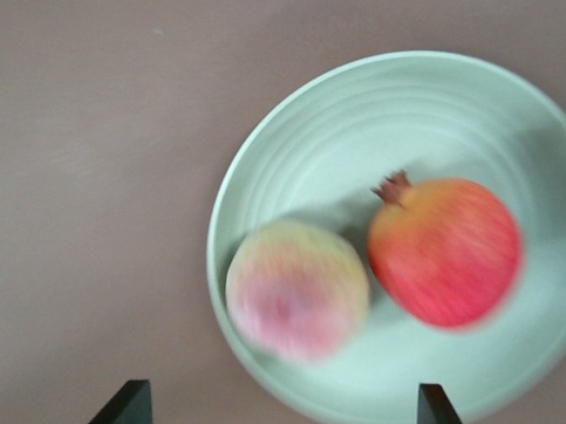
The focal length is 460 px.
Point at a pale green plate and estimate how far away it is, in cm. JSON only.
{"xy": [422, 114], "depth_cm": 25.5}
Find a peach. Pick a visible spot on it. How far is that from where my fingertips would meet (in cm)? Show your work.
Where the fingertips would meet: at (289, 392), depth ≈ 16.4 cm
Peach: at (297, 285), depth ≈ 21.4 cm
Ahead = object depth - fingertip depth = 21.4 - 16.4 = 5.0 cm
Right of the fingertips ≈ 0.0 cm
Down from the fingertips ≈ -3.3 cm
Distance = √(ahead² + right² + down²) = √(5.0² + 0.0² + (-3.3)²) = 6.0 cm
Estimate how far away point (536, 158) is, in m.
0.258
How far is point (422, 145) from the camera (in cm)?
26.2
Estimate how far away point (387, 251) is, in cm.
21.8
